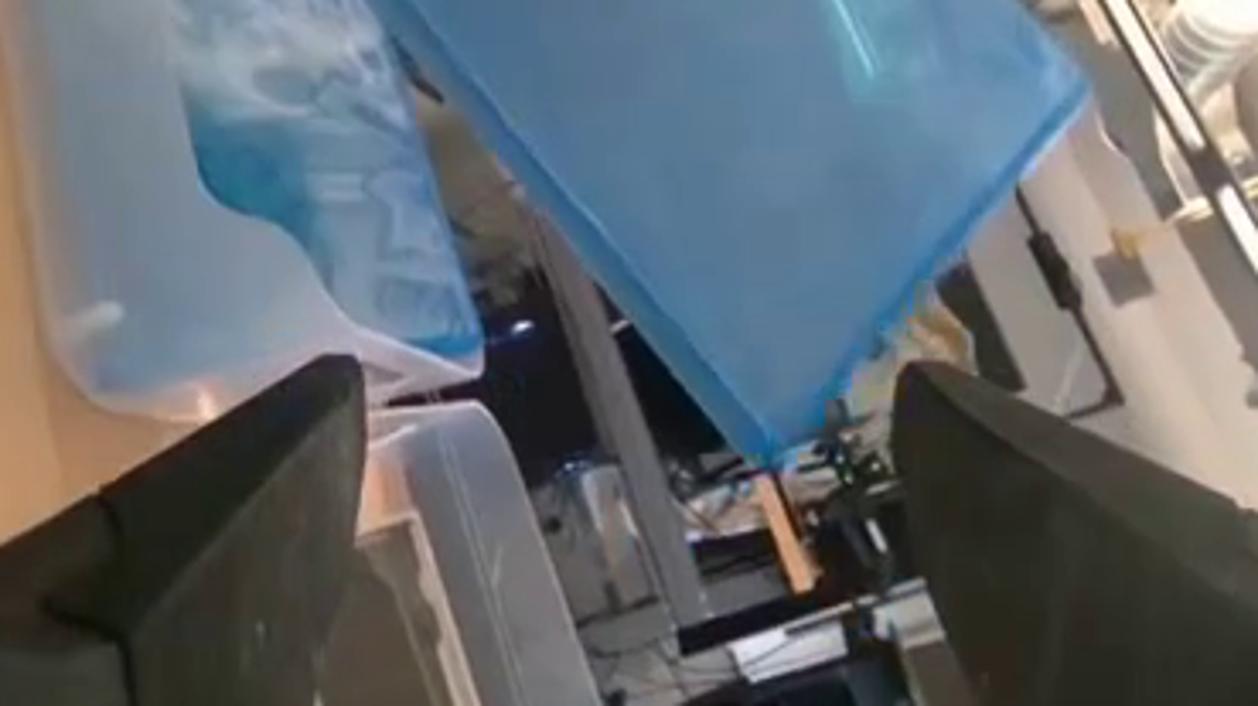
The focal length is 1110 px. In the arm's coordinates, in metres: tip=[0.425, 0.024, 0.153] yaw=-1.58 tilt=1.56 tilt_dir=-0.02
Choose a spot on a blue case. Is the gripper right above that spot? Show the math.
Blue case: pixel (748, 66)
Spot straight below the gripper: below the picture
Error right in the picture ≈ 0.020 m
Error up in the picture ≈ 0.146 m
Picture right, in the arm's axes = (cos(yaw), sin(yaw)) = (cos(-1.58), sin(-1.58)) = (-0.009, -1.000)
Picture up, in the arm's axes = (-sin(yaw), cos(yaw)) = (1.000, -0.009)
Move = error right * picture right + error up * picture up = 0.020 * (-0.009, -1.000) + 0.146 * (1.000, -0.009) = (0.146, -0.021) m
Goal = tip + move = (0.425, 0.024) + (0.146, -0.021) = (0.571, 0.003) m
Distance to move = sqrt(0.146^2 + (-0.021)^2) = 0.148 m
Lined up (within 0.02 m)? 0.148 >= 0.02, so no
